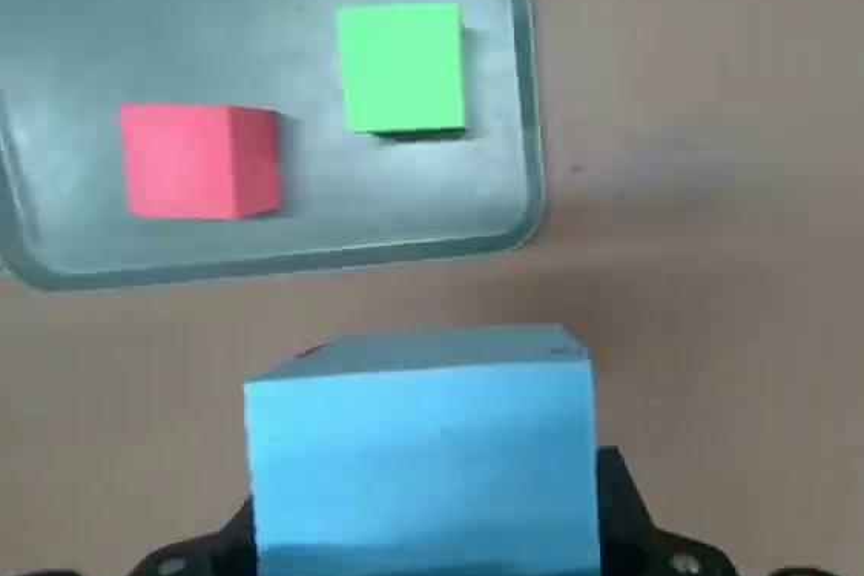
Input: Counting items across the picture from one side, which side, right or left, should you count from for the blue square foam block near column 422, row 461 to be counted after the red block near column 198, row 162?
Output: left
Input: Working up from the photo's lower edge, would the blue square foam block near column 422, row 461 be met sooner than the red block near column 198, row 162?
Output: yes
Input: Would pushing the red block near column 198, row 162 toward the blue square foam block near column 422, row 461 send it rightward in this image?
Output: yes
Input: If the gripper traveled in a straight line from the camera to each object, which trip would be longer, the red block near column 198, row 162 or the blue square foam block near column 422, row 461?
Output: the red block
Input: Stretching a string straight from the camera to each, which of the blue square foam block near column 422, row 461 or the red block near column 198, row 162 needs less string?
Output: the blue square foam block
